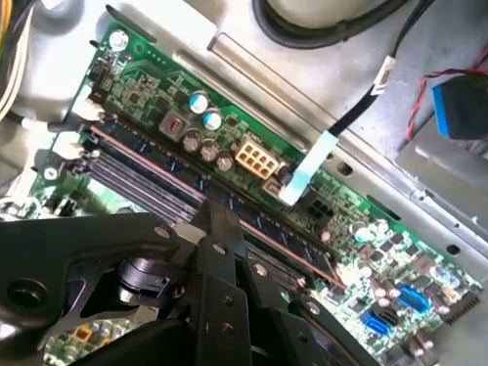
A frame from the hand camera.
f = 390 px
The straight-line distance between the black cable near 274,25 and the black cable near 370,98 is 5 cm.
